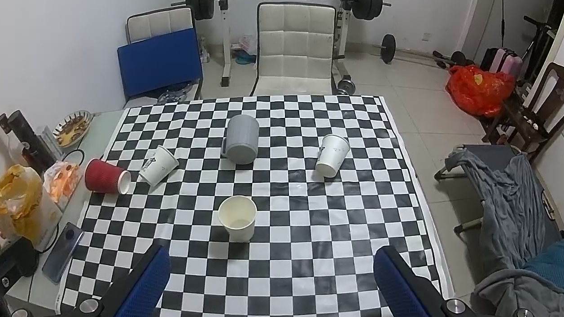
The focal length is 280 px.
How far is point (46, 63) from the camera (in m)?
0.691
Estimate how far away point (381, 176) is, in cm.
69.0
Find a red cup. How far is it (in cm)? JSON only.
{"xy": [105, 178], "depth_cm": 60.3}
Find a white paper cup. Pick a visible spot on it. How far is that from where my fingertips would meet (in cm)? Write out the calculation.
Where the fingertips would meet: at (274, 248), depth ≈ 12.9 cm
White paper cup: at (237, 212), depth ≈ 53.6 cm
Ahead = object depth − fingertip depth = 53.6 − 12.9 = 40.7 cm
Right of the fingertips ≈ -7.0 cm
Down from the fingertips ≈ 4.3 cm
Straight-line distance = √(ahead² + right² + down²) = √(40.7² + (-7.0)² + 4.3²) = 41.5 cm
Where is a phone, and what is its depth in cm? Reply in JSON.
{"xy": [70, 236], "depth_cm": 55.8}
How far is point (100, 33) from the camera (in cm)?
102.8
